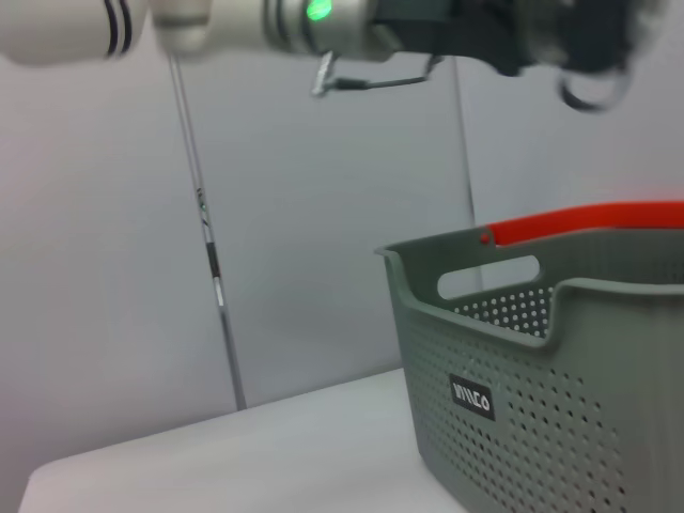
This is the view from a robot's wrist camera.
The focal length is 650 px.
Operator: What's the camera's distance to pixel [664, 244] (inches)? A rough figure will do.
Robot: approximately 23 in
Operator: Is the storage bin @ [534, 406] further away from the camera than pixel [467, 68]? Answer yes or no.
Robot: no
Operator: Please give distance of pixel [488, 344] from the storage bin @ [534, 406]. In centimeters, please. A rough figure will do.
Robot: approximately 5 cm
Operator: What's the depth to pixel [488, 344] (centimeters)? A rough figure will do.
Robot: approximately 40 cm
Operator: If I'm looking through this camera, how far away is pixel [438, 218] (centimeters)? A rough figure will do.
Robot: approximately 89 cm
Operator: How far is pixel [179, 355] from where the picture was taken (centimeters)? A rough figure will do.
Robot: approximately 81 cm
